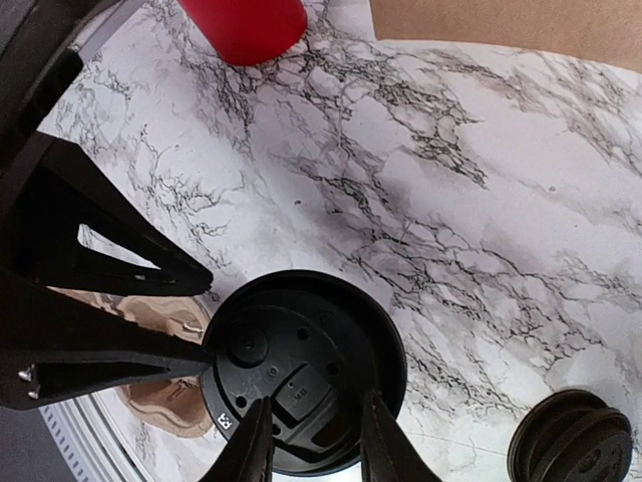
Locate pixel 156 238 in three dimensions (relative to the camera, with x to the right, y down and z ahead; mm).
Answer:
(-55, 0, 115)

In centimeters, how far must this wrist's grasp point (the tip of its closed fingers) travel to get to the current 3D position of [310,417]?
2.6

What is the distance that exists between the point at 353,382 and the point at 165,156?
291mm

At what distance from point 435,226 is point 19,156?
240 mm

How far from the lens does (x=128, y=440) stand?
0.858 feet

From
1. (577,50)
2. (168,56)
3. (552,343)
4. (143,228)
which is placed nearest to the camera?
(143,228)

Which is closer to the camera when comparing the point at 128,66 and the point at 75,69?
the point at 75,69

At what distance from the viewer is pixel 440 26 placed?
0.826ft

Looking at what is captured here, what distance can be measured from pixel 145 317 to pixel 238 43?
0.257 meters

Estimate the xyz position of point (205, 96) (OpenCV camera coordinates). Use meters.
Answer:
(-0.110, -0.144, 0.323)

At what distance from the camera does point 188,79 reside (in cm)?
33.7

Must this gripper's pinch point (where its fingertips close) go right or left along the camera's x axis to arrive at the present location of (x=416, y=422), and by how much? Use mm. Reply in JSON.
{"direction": "right", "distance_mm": 71}

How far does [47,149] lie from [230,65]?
28.2 centimetres

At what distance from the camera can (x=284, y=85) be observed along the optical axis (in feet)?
0.983

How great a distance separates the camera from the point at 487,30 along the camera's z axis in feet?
0.792

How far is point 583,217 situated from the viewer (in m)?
0.208

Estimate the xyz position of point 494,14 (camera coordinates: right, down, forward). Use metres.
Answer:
(0.152, -0.186, 0.221)

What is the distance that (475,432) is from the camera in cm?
19.7

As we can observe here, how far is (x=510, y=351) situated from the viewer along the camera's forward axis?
0.204 m

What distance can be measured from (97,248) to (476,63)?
412 millimetres

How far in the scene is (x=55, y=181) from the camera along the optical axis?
88mm

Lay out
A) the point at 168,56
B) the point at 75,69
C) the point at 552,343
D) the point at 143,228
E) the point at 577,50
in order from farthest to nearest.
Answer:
the point at 168,56 → the point at 577,50 → the point at 552,343 → the point at 143,228 → the point at 75,69

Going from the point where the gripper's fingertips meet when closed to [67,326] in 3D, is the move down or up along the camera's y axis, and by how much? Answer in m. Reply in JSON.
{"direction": "up", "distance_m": 0.029}

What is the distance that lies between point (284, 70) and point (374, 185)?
0.486ft

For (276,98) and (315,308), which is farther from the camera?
(276,98)

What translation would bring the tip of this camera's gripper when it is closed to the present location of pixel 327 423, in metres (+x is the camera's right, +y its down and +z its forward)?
(0.004, 0.015, 0.020)
